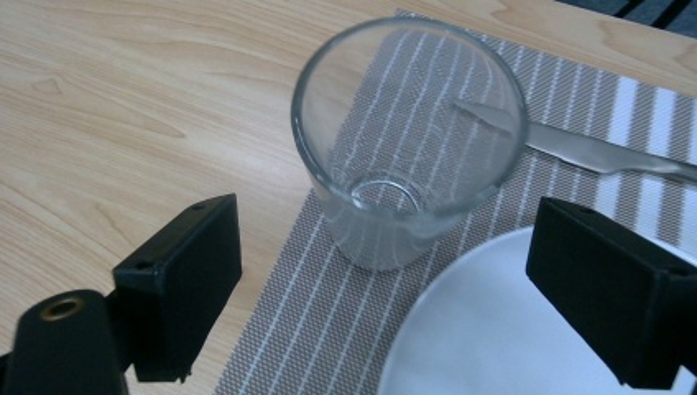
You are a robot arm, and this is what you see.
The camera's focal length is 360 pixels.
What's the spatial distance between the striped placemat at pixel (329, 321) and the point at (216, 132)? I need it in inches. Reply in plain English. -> The segment joining the striped placemat at pixel (329, 321) and the point at (216, 132) has a length of 5.1 inches.
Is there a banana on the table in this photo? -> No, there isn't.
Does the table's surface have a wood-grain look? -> Yes, the table's surface has a light wood-grain look.
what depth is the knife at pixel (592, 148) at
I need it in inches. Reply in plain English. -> The knife at pixel (592, 148) is at a depth of 8.1 inches.
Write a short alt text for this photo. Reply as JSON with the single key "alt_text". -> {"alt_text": "A clear glass, a knife and a white plate on a striped placemat, with black gripper fingers on either side."}
